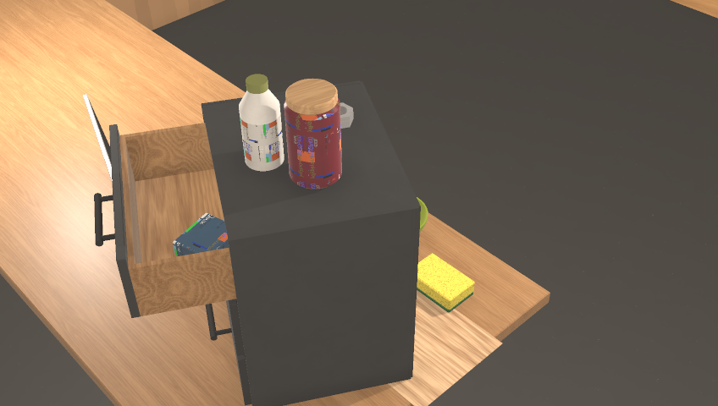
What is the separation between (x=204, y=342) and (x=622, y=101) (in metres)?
2.535

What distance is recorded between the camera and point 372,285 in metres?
1.250

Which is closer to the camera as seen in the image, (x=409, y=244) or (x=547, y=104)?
(x=409, y=244)

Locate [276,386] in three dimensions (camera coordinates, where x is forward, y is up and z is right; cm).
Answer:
(134.2, -28.4, -12.8)

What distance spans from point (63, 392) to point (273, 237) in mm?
1565

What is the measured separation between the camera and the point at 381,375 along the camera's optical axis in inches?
54.75

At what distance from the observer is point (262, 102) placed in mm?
1177

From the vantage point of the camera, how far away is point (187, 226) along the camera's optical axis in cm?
132.9

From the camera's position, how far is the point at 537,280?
2.761m

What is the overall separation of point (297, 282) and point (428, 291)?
39.2cm

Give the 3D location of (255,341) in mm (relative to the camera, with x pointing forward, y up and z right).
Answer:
(1265, -202, -151)

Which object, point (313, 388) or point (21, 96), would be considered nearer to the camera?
point (313, 388)

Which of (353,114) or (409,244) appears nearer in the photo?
(409,244)

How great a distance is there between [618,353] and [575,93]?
1.378 metres

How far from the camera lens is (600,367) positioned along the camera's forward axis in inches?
98.16

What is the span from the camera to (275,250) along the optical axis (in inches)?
45.70

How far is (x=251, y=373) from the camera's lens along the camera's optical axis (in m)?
1.309

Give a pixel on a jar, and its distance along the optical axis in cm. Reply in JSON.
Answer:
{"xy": [313, 133], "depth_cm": 113.9}
